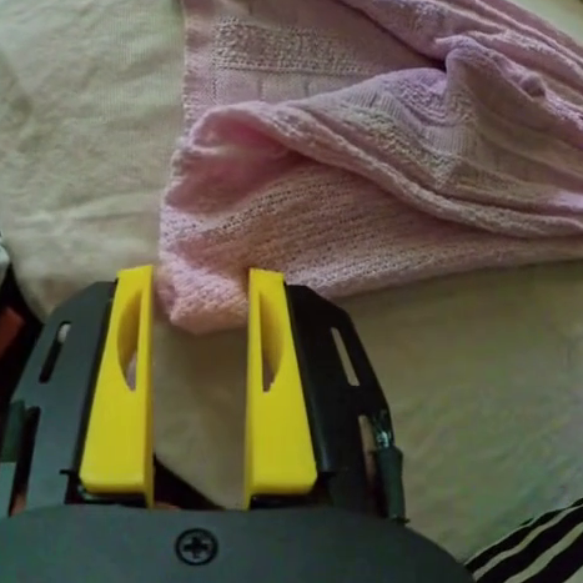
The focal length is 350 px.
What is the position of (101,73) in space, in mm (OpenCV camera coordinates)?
(-107, -133, 163)

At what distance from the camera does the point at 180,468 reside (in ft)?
0.588

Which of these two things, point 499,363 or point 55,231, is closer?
point 55,231

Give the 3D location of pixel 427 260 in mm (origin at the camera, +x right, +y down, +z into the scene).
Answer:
(78, -17, 197)

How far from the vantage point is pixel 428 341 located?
0.719 ft

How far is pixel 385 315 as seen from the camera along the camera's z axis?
0.210 metres

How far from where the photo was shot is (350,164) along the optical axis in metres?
0.180

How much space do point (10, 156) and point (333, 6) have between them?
235 mm

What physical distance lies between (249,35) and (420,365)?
9.08 inches

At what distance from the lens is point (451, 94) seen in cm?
18.8

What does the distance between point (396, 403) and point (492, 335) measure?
3.49 inches

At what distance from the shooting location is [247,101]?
0.610ft

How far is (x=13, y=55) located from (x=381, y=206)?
0.251m

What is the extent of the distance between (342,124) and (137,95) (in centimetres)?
11.8

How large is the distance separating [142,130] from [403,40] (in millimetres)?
192

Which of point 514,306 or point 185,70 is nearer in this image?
point 185,70

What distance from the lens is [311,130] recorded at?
0.169 metres

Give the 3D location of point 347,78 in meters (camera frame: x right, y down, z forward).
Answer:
(0.042, -0.134, 0.202)

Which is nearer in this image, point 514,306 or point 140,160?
point 140,160

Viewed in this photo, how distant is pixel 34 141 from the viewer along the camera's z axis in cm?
15.3

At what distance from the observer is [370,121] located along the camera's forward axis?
176mm
